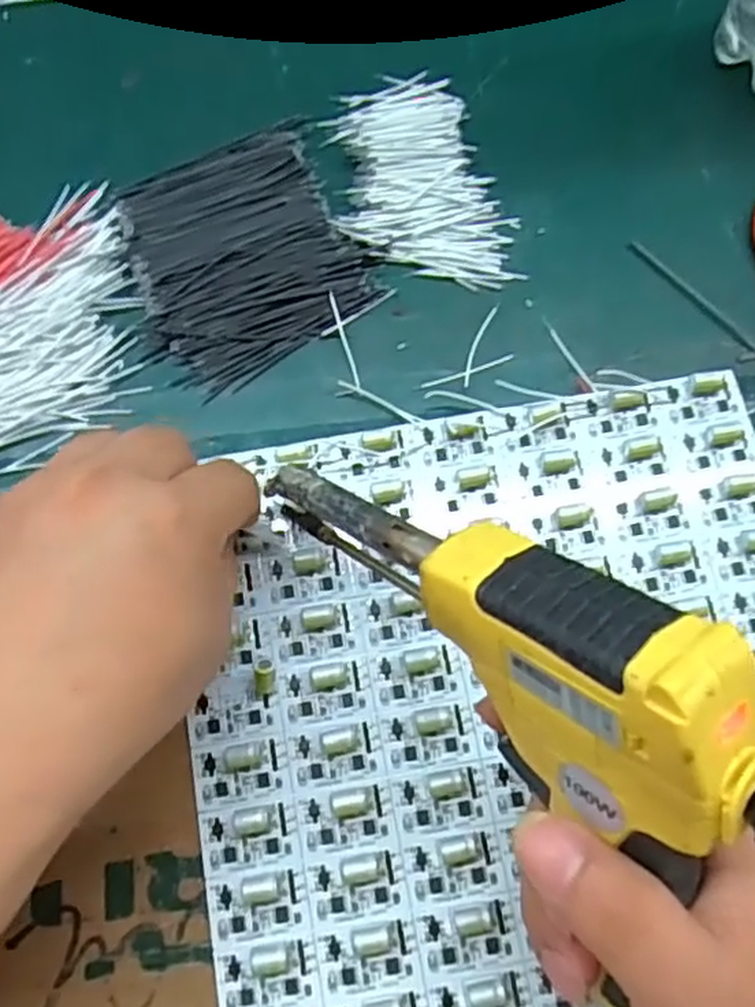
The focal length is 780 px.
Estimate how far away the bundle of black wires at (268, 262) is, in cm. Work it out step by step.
Edges: (149, 352), (356, 244)
True size ≈ 10.4 cm
Apparent size = sqrt((356 - 149)^2 + (352 - 244)^2) = 233 px
Depth = focal length * true size / apparent size = 780 * 10.4 / 233 = 34.8 cm
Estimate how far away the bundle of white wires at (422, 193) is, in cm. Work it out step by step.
Edges: (424, 71), (422, 275)
True size ≈ 9.3 cm
Apparent size = sqrt((424 - 422)^2 + (275 - 71)^2) = 204 px
Depth = focal length * true size / apparent size = 780 * 9.3 / 204 = 35.6 cm
